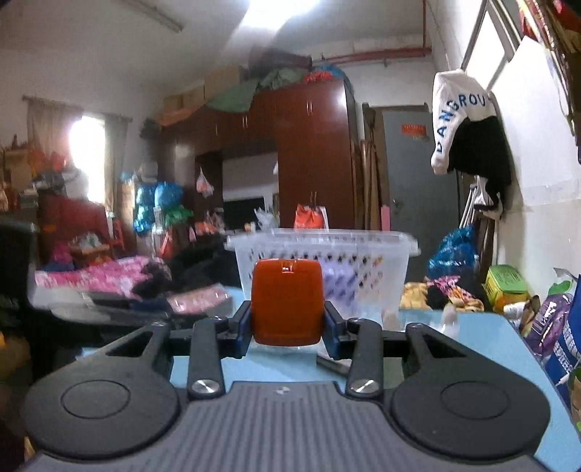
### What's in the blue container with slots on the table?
The slotted container is white, not blue; its contents aren't clearly visible.

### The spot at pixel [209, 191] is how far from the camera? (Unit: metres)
3.17 m

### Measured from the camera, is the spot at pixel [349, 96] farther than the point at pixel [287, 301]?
Yep

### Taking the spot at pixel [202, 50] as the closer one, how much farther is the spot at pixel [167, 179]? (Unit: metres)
0.67 m

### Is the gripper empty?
No, it's holding something.

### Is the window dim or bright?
Very bright, overexposed.

